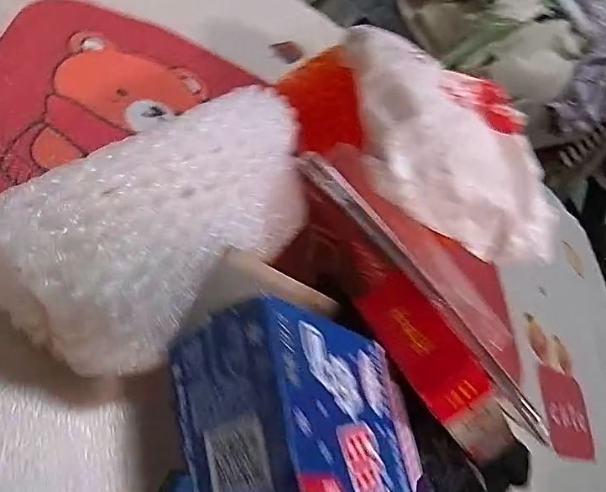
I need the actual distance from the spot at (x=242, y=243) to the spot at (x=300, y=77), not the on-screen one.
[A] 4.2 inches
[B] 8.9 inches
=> [A]
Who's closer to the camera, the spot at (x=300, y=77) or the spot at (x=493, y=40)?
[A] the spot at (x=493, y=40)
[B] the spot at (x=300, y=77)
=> [B]
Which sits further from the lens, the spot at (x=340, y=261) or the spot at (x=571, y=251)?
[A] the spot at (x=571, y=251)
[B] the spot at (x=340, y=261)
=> [A]
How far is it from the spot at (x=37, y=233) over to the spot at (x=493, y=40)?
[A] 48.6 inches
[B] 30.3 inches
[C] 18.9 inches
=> [B]
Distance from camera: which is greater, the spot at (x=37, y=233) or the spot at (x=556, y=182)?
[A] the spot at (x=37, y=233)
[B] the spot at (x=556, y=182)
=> [B]
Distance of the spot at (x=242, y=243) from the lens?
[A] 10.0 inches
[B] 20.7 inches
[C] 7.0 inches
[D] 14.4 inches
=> [C]
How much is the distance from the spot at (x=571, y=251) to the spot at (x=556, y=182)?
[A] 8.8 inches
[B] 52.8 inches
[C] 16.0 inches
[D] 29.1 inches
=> [C]
